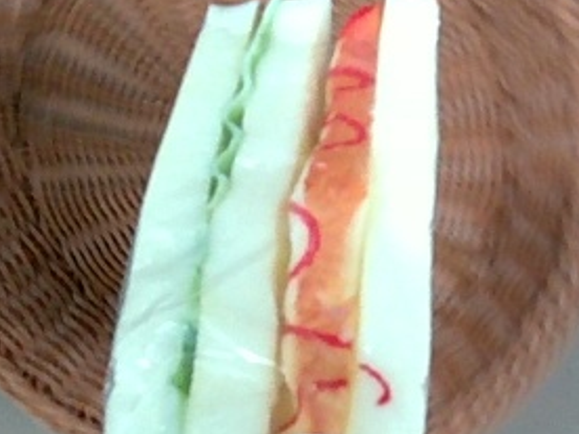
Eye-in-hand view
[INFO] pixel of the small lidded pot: no small lidded pot in this image
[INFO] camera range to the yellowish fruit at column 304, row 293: no yellowish fruit in this image
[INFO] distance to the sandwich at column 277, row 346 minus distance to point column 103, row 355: -26.1 centimeters
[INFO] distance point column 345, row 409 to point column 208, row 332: 2.3 centimeters
